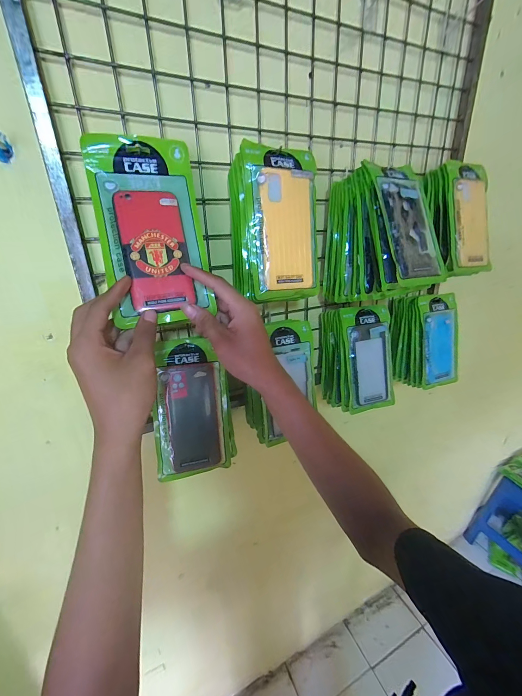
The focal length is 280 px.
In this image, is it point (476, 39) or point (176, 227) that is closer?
point (176, 227)

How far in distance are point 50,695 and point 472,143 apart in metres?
1.481

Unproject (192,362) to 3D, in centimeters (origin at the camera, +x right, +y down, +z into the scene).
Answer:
(-10.5, 2.2, 43.4)

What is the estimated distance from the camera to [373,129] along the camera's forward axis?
0.566 m

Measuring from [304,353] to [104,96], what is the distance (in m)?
0.459

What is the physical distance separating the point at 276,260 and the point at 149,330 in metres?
0.206

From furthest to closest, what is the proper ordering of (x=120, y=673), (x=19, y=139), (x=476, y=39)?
(x=476, y=39) > (x=19, y=139) > (x=120, y=673)

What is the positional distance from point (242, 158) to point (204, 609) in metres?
1.257

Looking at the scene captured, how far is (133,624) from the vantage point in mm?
267

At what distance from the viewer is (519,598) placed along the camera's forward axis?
0.787ft

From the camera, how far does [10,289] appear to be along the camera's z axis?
0.407m

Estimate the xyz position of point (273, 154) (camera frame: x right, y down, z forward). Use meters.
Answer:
(0.018, -0.272, 0.398)

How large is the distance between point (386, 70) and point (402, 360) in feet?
1.928

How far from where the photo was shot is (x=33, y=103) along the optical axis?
0.333m

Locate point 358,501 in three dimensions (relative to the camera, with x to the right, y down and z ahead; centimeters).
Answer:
(11.8, 18.6, 34.3)

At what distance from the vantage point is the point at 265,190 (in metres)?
0.388

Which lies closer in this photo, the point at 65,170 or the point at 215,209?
the point at 65,170

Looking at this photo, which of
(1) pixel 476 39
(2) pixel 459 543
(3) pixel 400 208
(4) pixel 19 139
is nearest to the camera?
(4) pixel 19 139

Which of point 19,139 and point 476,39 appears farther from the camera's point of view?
point 476,39

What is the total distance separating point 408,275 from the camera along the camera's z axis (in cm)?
43.4

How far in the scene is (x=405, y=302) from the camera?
2.214 ft

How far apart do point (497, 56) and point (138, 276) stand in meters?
1.074

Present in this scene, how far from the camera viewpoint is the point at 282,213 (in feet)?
1.317
